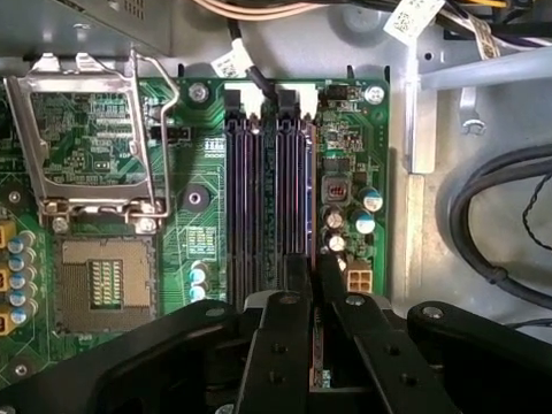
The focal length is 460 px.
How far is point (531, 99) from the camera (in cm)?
20.2
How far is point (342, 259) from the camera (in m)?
0.184
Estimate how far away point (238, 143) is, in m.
0.182
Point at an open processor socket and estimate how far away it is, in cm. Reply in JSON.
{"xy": [102, 282], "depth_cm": 19.0}
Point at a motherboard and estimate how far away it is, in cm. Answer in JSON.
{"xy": [199, 208], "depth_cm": 18.9}
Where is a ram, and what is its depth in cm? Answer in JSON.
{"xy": [307, 208], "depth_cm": 17.7}
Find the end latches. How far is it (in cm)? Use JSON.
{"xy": [292, 101], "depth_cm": 16.7}
